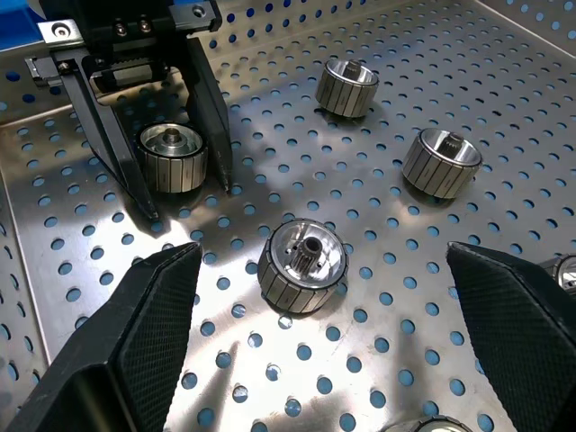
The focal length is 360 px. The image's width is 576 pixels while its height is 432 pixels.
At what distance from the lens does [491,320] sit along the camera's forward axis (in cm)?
8.0

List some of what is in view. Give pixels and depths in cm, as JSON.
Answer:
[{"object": "loose roller", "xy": [302, 265], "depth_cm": 14.2}]

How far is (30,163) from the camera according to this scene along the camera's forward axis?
0.641ft

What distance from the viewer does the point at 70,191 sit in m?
0.18

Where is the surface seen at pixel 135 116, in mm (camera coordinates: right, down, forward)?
(-93, -63, 222)

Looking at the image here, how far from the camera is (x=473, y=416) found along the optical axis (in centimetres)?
13.9

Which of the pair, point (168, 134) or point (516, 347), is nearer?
point (516, 347)

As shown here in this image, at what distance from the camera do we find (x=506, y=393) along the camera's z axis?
0.07 meters

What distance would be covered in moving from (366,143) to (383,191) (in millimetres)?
37

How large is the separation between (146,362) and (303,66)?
0.24m

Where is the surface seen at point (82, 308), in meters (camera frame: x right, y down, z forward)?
(-0.087, 0.040, 0.152)

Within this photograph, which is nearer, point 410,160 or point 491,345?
point 491,345

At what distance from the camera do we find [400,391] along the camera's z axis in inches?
5.61

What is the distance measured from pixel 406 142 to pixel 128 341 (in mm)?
201

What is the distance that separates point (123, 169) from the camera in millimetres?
158

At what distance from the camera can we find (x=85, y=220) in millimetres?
174

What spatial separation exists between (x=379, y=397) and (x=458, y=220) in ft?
0.34

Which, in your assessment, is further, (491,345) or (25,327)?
(25,327)
